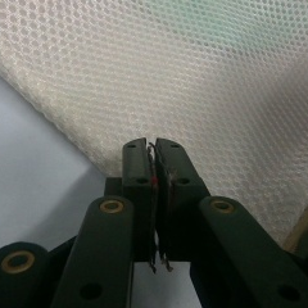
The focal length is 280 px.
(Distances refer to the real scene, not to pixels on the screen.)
* **est. distance the spot at pixel (49, 238) to the spot at pixel (105, 223):** 0.049 m.
* **depth of the spot at pixel (105, 223):** 0.061 m.
* **depth at the spot at pixel (167, 136):** 0.128 m.
* **the spot at pixel (226, 84) z-depth:** 0.155 m.
* **distance the spot at pixel (11, 159) to the spot at pixel (167, 136):** 0.068 m.
* **far object the spot at pixel (11, 159) vs the spot at pixel (225, 156):** The spot at pixel (225, 156).
* **deeper of the spot at pixel (81, 289) and the spot at pixel (49, 238):** The spot at pixel (49, 238).
* **the spot at pixel (225, 156) to the spot at pixel (226, 84) dist:** 0.045 m.
